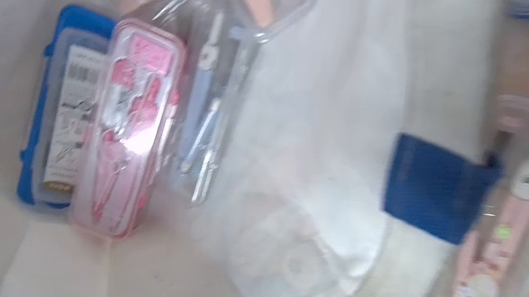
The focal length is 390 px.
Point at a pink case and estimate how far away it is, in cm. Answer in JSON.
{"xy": [133, 113], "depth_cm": 27.6}
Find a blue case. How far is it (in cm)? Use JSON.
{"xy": [83, 25], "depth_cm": 27.3}
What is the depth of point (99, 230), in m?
0.30
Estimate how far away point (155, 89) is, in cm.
27.1
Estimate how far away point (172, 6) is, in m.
0.28
